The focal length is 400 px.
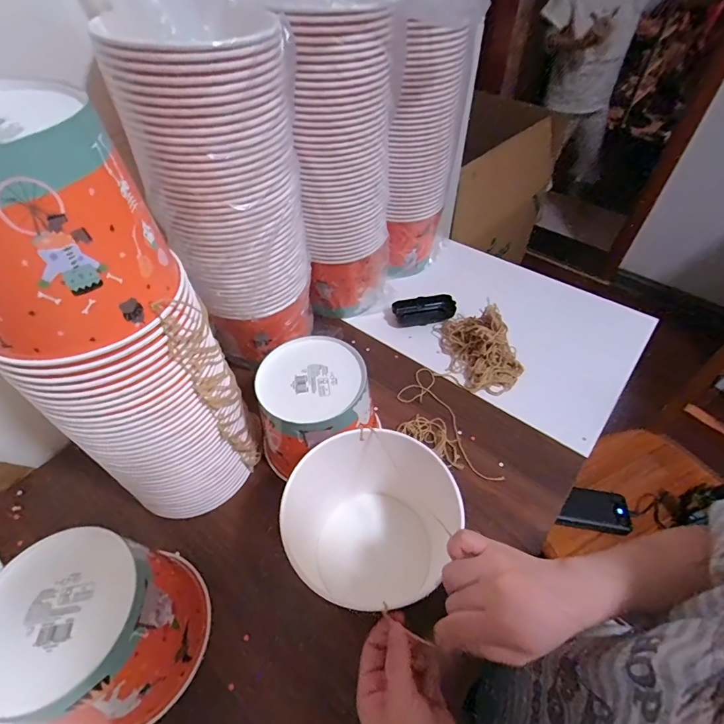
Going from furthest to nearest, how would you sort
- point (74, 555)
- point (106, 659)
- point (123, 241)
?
point (74, 555) → point (106, 659) → point (123, 241)

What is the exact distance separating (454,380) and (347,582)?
33.4 cm

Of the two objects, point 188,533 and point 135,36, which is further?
point 188,533

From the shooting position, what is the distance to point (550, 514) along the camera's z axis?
0.488 m

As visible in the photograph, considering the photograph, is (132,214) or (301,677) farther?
(301,677)

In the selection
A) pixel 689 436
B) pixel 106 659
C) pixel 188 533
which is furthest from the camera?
pixel 689 436

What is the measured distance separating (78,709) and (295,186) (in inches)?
20.56

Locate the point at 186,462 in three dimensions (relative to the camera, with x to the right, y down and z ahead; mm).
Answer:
(-196, 112, 444)

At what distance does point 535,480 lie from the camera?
0.520m

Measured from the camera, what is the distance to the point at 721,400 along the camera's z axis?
0.825 metres

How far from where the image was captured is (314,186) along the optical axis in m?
0.523

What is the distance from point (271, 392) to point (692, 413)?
919mm

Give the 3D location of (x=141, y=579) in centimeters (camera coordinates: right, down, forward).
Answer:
(-18.8, 18.5, 33.9)

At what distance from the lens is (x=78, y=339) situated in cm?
28.2

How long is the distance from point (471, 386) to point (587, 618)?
360 millimetres

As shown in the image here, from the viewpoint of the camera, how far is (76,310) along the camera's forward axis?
269 millimetres

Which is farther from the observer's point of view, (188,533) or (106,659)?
(188,533)

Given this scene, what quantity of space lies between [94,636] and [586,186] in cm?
251.8

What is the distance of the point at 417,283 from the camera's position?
83.7cm

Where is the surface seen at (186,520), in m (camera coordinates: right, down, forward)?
(-0.218, 0.197, 0.495)

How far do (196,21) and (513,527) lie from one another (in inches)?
23.95

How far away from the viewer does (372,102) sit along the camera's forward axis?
467 millimetres

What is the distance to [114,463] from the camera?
0.412m
